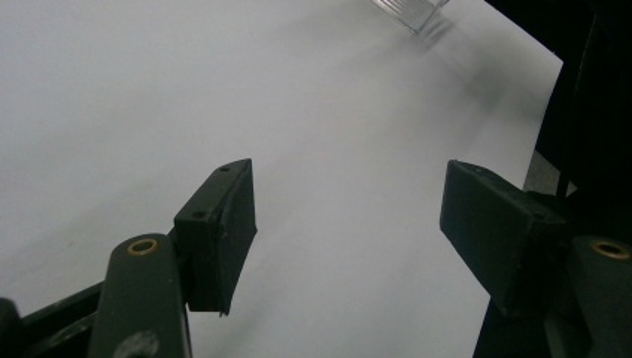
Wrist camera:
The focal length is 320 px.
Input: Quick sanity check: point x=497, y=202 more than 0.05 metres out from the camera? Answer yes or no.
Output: Yes.
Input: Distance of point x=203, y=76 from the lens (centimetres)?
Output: 21.1 centimetres.
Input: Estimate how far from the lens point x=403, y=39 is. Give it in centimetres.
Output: 33.4 centimetres.
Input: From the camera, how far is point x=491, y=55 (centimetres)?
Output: 39.2 centimetres.
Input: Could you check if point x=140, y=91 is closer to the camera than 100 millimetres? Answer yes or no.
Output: No.
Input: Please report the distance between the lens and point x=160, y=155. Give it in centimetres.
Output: 17.2 centimetres.
